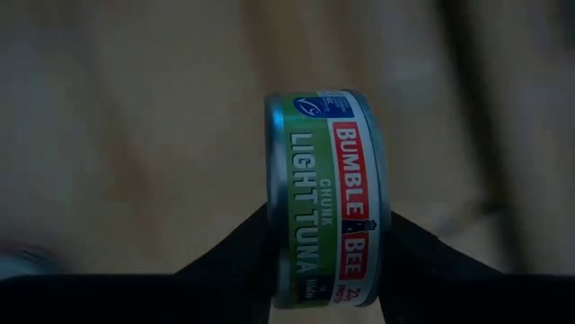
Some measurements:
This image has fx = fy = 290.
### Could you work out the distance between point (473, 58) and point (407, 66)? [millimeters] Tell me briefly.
Approximately 128 mm.

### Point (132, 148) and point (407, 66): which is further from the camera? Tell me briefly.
It's point (407, 66).

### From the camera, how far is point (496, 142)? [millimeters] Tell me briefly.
Looks like 404 mm.

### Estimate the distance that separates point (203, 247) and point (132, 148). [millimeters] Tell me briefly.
I'd say 89 mm.

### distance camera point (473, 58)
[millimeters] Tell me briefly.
Looks like 389 mm.

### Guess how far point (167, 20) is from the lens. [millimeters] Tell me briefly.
About 221 mm from the camera.

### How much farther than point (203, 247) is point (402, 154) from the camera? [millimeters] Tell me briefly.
Depth difference is 99 mm.

